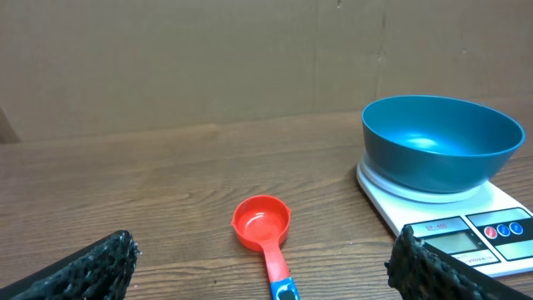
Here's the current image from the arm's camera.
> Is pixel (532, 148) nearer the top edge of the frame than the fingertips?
Yes.
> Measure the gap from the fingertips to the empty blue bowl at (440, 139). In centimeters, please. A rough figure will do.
I estimate 39 centimeters.
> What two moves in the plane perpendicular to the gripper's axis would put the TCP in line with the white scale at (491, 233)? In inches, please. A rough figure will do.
The in-plane displacement from the gripper axis to the white scale at (491, 233) amounts to 9 inches right and 5 inches down.
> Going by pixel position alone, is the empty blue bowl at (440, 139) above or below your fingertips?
The empty blue bowl at (440, 139) appears above the fingertips in the picture.
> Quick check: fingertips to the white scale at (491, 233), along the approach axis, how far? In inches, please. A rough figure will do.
6 inches along the approach axis.
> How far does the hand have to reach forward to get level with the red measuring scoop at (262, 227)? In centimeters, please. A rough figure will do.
17 centimeters.
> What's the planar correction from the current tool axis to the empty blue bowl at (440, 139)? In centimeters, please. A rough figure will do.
The gripper should go 25 centimeters right and 8 centimeters down.
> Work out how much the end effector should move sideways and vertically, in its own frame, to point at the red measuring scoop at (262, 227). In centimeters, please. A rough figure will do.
You'd move 1 centimeter left and 14 centimeters down.
